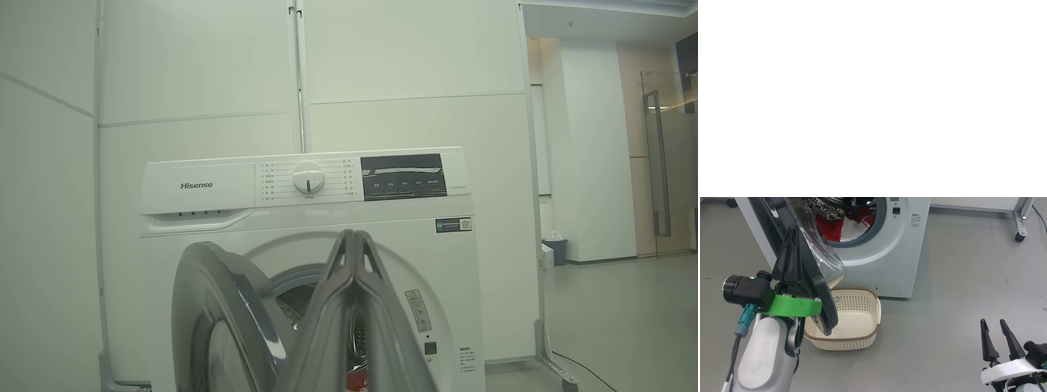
estimated depth of the white washing machine seen at 305,217 (inches):
17.1
Euclidean distance the white washing machine seen at 305,217 to the surface at 563,123 (inches):
122.7
range to the surface at 503,210 (inches):
40.1
the surface at 578,196 observed depth (inches):
100.8
closer: the surface at 270,45 or the surface at 563,123:
surface at 270,45
the surface at 624,275 depth from viewpoint (inches):
88.4
depth reading for the surface at 533,285 (inches):
40.5
